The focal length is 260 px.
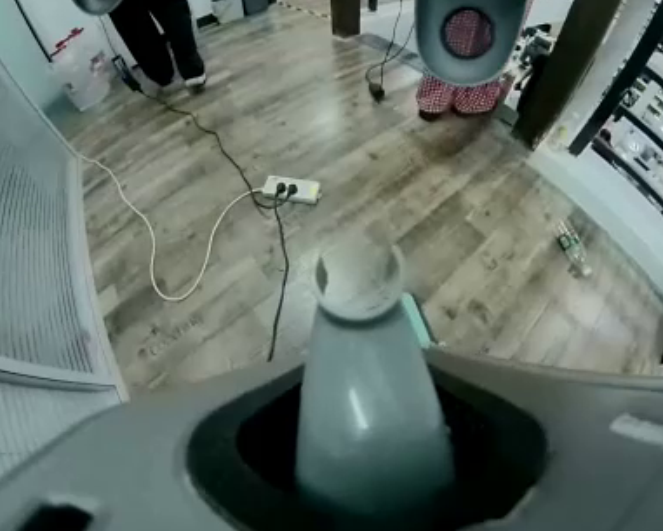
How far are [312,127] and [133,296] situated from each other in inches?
38.07

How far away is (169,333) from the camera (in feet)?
2.51

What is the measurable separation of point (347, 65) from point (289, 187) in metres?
0.97

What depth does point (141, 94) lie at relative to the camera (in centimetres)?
131.1

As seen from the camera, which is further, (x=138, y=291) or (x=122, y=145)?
(x=122, y=145)

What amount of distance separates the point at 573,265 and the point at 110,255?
1746 mm

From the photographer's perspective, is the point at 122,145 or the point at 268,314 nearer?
the point at 268,314

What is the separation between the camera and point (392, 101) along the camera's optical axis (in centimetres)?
108.7

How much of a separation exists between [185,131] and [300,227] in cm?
84.6

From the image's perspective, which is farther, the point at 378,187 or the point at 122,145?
the point at 122,145

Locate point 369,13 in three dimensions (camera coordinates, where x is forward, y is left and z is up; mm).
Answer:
(1359, -247, 1805)

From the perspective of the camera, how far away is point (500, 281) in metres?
0.75

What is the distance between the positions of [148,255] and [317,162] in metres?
0.72

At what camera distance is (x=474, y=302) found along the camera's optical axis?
732 millimetres

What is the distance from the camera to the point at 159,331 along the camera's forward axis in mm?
769

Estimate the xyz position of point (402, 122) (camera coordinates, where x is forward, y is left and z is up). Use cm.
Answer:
(102.8, -31.4, 63.1)

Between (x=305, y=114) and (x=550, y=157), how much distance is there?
110.3 cm

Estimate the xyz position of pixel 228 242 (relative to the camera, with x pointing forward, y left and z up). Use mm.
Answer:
(864, 348, 71)

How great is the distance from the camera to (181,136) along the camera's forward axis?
1.10 metres

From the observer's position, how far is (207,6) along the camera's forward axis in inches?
60.78

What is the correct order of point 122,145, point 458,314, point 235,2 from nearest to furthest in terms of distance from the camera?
1. point 458,314
2. point 122,145
3. point 235,2

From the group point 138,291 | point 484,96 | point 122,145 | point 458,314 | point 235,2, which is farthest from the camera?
point 235,2

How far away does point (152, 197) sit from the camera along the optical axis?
3.178 ft
